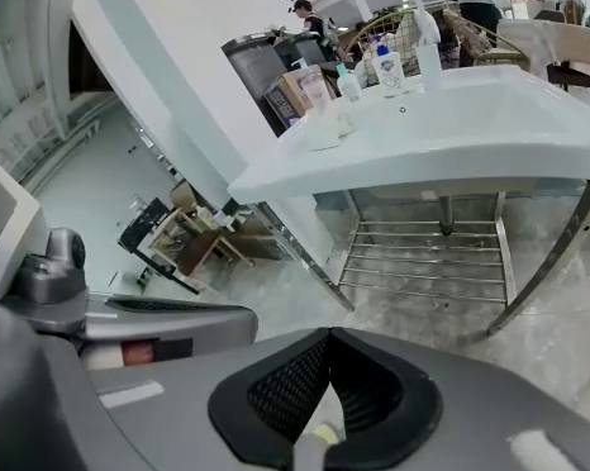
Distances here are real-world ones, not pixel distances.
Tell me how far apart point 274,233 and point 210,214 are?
4.646ft

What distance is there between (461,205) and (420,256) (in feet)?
1.102

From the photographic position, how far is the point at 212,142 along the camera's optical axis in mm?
750

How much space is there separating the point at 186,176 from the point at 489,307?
2167 millimetres

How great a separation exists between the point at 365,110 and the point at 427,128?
187 millimetres

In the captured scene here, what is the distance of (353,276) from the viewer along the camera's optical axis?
41.15 inches

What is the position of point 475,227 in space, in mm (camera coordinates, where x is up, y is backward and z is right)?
(38, -604, 762)

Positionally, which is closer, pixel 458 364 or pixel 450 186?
pixel 458 364

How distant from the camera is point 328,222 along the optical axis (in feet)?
3.803

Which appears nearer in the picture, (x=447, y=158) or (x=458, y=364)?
(x=458, y=364)

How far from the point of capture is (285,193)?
0.356 metres

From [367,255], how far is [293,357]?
107.6 centimetres

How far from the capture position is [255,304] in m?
1.338

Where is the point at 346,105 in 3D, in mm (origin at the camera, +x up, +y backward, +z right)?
(415, -529, 149)

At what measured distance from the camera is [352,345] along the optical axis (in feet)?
0.267

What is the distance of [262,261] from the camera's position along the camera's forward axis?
1609 millimetres

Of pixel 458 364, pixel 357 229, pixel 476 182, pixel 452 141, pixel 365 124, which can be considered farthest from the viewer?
pixel 357 229

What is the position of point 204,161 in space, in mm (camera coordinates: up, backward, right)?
(638, -1597, -804)

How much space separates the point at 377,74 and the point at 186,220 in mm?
1695

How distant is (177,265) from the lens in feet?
4.994

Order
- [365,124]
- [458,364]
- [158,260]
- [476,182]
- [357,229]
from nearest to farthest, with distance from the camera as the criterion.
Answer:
[458,364], [476,182], [365,124], [357,229], [158,260]

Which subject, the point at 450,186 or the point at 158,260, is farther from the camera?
the point at 158,260

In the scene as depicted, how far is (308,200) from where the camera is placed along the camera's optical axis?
1080mm
